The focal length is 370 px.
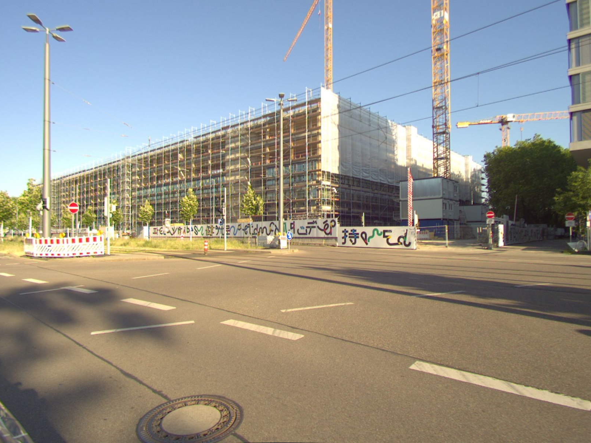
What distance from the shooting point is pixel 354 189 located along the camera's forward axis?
5927 cm

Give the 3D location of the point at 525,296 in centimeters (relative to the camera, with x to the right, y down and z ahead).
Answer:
(448, 142, 738)

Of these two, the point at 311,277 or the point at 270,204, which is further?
the point at 270,204

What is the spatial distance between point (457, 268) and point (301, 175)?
1790 inches

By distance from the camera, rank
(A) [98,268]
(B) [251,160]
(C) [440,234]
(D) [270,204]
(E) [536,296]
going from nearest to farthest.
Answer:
(E) [536,296] < (A) [98,268] < (C) [440,234] < (D) [270,204] < (B) [251,160]

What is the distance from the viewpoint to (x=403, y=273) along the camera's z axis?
11623mm

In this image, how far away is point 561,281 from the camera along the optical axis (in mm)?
9639

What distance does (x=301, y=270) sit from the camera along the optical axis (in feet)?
41.9

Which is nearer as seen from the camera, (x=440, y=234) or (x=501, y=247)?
(x=501, y=247)

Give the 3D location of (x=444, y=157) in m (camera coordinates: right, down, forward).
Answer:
(24.21, -10.11, 60.75)

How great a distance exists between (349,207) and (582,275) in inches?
1974

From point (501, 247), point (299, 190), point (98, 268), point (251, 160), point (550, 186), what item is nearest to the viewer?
point (98, 268)

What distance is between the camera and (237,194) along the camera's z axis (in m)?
64.5

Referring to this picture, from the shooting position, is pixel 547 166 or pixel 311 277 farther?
pixel 547 166

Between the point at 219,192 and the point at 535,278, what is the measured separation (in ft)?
208

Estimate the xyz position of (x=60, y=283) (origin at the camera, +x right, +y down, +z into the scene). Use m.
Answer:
(-6.42, 1.66, 9.87)

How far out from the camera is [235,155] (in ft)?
220

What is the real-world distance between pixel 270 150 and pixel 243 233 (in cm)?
1793

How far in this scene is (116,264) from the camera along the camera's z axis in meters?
15.8

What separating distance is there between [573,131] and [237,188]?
158 ft

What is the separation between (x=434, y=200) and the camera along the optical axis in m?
51.7

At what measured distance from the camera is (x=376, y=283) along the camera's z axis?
9.45m

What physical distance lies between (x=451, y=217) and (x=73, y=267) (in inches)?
1989
